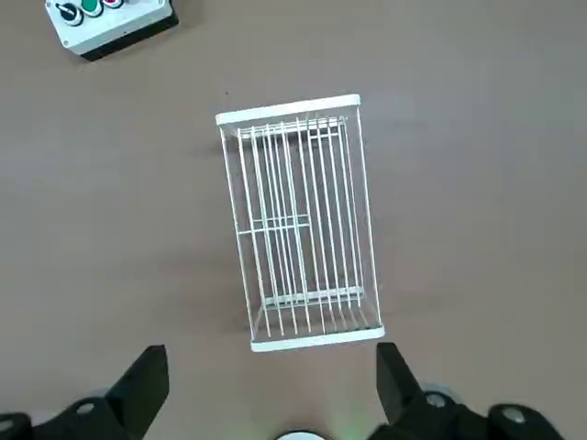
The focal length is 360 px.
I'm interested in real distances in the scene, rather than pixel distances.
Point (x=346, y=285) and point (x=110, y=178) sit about 17.7 inches from each other.
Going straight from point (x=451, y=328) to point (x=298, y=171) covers 15.7 inches.
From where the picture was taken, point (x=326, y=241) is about 24.8 inches away.
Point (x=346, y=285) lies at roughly 23.5 inches from the camera.
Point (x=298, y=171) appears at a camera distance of 24.2 inches.
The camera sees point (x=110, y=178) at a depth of 24.4 inches.
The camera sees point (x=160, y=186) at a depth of 24.4 inches.
